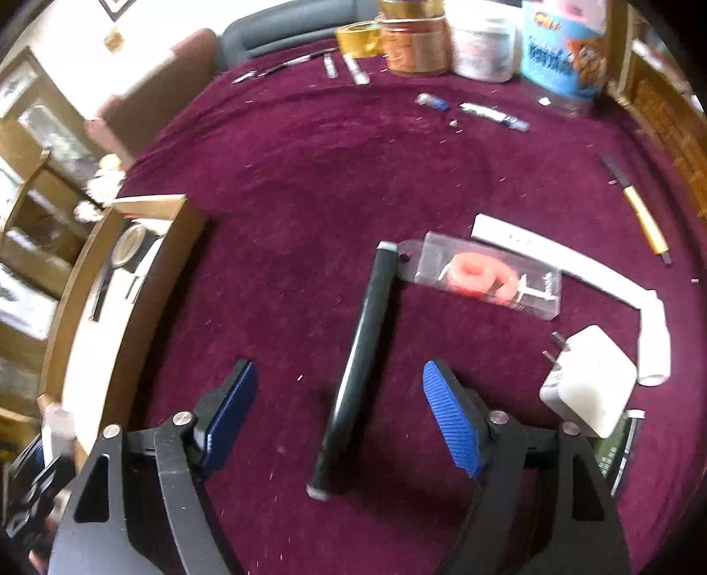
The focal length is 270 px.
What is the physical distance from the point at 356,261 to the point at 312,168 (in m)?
0.095

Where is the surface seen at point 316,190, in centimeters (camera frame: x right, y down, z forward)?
(-1.6, -7.1, 18.6)

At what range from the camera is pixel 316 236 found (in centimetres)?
16.9

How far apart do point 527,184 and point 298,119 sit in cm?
22.1

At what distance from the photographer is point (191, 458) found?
0.187 ft

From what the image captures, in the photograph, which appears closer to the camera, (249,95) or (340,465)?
(340,465)

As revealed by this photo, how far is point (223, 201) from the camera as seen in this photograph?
213 millimetres

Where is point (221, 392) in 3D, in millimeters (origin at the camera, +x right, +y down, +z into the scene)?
(-41, 35, 84)

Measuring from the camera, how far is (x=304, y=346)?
14.2cm

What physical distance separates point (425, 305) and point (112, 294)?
0.293 meters

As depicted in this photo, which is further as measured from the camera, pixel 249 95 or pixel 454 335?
pixel 249 95

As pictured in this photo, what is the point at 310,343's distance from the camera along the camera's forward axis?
0.466 ft

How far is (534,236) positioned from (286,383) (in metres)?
0.157

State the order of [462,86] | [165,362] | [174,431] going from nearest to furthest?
[174,431] < [165,362] < [462,86]

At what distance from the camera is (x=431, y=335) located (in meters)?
0.127

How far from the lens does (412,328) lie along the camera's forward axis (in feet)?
0.430

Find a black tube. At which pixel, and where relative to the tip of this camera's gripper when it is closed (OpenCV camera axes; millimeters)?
(359,366), offset (8, -2, -7)

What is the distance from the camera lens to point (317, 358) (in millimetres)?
138

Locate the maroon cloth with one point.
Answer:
[308, 176]
